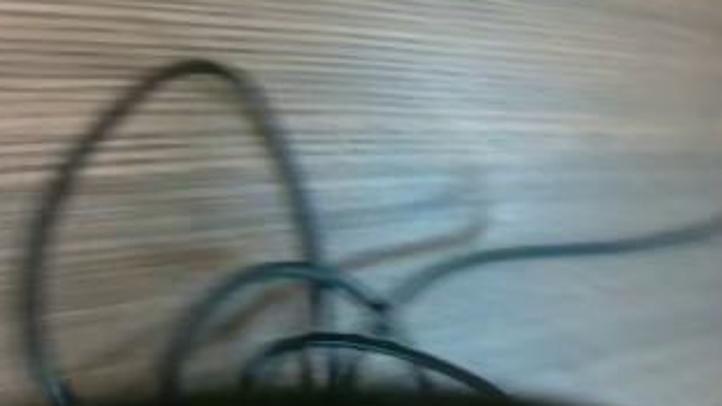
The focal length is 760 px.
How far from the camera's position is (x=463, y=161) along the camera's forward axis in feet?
0.80

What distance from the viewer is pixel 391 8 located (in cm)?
22.4

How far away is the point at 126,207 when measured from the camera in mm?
187

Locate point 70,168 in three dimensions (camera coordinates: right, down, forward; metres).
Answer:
(-0.067, -0.008, 0.179)

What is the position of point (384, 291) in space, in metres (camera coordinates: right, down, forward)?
(0.007, 0.027, 0.231)

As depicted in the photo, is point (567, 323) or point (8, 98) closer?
point (8, 98)

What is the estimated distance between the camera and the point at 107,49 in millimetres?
181

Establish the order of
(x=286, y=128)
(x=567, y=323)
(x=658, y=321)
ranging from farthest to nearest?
(x=658, y=321) > (x=567, y=323) > (x=286, y=128)

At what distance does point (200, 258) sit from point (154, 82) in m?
0.05

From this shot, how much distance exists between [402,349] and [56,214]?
0.11 meters

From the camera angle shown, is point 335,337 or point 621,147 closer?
point 335,337

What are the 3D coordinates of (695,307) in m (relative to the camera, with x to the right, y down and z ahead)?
(0.149, 0.047, 0.325)

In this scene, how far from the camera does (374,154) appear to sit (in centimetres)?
22.5

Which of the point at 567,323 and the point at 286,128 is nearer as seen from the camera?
the point at 286,128

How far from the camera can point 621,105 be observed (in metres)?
0.28

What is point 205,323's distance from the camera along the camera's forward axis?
200 mm

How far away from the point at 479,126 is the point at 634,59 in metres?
0.09

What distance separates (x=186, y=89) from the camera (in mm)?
193

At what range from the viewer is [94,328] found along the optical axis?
7.29 inches

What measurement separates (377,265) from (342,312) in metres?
0.02

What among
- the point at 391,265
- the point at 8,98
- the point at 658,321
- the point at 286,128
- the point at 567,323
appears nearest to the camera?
the point at 8,98

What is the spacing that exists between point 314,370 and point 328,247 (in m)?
0.04
